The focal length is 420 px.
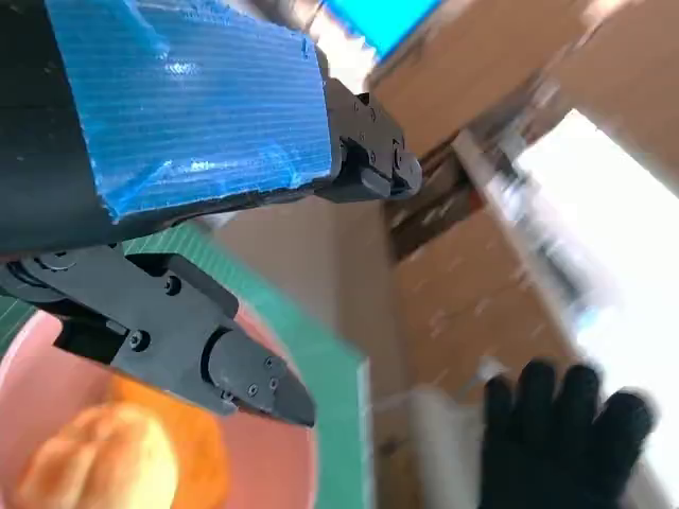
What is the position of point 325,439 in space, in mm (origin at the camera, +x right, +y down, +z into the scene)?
(-14, 195, 444)

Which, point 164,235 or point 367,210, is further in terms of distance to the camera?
point 367,210

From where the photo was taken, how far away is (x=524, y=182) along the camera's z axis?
2.586m

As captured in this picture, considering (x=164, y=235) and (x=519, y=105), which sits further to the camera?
(x=519, y=105)

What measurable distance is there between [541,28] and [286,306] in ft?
10.122

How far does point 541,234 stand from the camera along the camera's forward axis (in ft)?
7.557

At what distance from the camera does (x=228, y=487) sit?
0.291 meters

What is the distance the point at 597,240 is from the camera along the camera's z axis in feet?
6.780

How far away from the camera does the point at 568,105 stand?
8.086 feet

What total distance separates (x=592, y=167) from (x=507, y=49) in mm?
1113

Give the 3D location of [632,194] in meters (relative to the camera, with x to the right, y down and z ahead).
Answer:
(1.468, -0.312, 2.053)

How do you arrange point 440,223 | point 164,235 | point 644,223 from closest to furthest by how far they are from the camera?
1. point 164,235
2. point 644,223
3. point 440,223

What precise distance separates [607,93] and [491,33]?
1037 mm

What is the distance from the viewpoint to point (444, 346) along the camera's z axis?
1.949 m

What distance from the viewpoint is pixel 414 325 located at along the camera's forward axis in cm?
216.7

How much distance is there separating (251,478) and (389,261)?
2395 mm

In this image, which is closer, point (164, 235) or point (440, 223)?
point (164, 235)

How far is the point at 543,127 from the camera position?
8.653ft

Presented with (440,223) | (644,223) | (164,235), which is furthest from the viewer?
(440,223)

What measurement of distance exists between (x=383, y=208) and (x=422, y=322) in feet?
3.910

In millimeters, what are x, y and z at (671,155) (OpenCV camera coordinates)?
(1454, -445, 1799)

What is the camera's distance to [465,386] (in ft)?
5.769

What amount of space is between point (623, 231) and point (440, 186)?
1.097 metres
